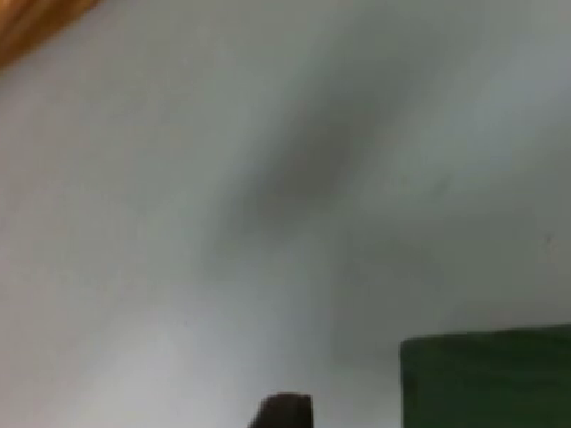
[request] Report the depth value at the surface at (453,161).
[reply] 5.6 in.
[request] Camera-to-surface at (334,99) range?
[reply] 5.6 in.
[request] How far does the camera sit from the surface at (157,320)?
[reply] 5.9 in.
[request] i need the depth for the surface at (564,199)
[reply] 5.5 in.
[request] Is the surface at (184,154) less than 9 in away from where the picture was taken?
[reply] Yes.
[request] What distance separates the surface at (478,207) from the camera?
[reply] 5.6 in.
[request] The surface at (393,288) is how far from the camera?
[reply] 5.7 in.
